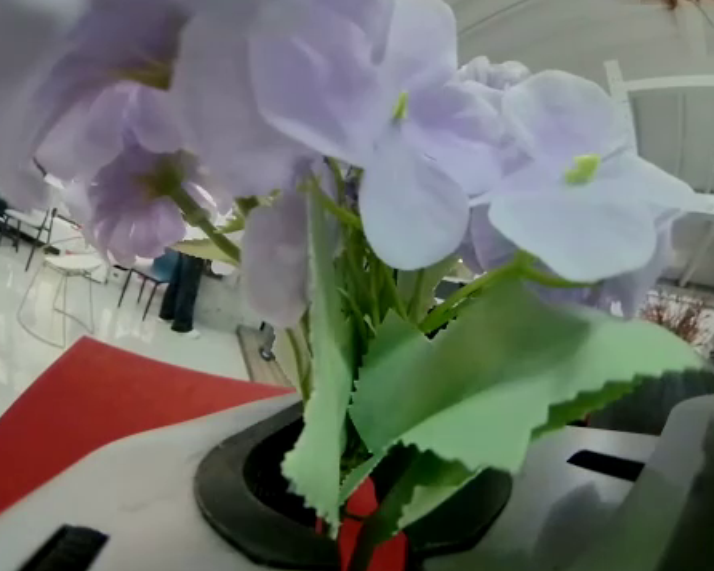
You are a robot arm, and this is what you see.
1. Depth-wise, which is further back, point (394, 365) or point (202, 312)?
point (202, 312)
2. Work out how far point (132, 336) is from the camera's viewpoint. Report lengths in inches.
63.8
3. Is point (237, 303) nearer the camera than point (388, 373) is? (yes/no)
No.
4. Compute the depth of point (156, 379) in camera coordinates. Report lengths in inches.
11.2
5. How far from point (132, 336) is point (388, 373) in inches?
100.2
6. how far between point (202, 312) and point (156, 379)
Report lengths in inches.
105.6
